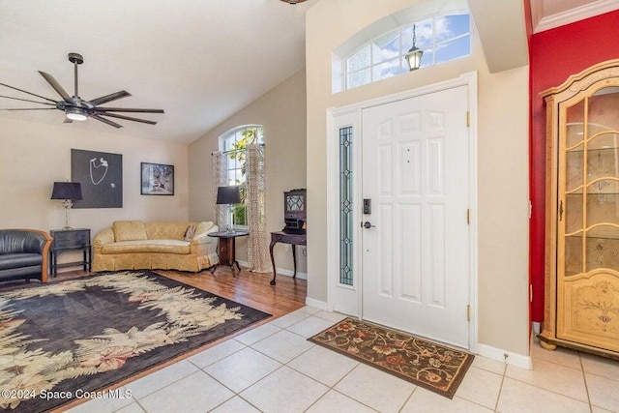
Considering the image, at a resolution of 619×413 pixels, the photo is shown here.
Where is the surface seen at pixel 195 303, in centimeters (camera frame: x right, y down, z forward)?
(-139, 119, 347)

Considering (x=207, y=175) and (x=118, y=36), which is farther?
(x=207, y=175)

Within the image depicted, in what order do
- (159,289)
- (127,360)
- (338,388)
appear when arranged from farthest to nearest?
(159,289) → (127,360) → (338,388)

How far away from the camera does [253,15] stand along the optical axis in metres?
3.34

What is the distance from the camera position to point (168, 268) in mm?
5121

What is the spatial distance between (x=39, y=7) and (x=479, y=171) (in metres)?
4.46

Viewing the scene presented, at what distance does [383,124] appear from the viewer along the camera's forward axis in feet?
9.05

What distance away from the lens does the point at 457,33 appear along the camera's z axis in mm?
2498

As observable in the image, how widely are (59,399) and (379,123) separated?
3.20 metres

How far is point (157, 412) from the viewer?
165 cm

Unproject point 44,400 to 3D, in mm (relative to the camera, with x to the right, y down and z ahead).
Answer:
(-1643, 1207, 1757)

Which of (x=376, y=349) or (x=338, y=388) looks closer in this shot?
(x=338, y=388)

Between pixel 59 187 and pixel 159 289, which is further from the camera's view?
pixel 59 187

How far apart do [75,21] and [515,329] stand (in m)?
5.09

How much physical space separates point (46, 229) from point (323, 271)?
5155 mm

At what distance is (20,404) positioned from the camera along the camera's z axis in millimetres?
1725

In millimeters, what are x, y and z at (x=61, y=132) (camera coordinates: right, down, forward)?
(-4501, -1334, 5133)

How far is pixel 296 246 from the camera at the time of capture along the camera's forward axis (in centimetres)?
475

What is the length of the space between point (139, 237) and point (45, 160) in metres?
2.02

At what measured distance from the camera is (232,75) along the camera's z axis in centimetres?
448

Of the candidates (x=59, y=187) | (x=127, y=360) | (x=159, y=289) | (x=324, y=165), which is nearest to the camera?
(x=127, y=360)

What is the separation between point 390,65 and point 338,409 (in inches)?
119

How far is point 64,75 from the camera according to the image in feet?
12.7
